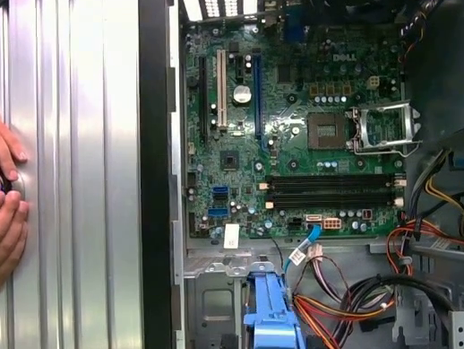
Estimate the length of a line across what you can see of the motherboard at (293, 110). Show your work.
Actual size ≈ 23.1 cm
Edge pixels: (293, 29), (295, 235)
Size in pixels = √((295 − 293)² + (235 − 29)²) = 206 px
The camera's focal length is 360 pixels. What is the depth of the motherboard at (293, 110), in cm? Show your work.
Depth = focal length × actual size ÷ size in pixels = 360 × 23.1 ÷ 206 = 40.4 cm
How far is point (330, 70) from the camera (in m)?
0.401
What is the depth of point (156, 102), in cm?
24.4
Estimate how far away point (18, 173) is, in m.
0.414
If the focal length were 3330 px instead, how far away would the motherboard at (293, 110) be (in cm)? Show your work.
Depth = focal length × actual size ÷ size in pixels = 3330 × 23.1 ÷ 206 = 373.4 cm
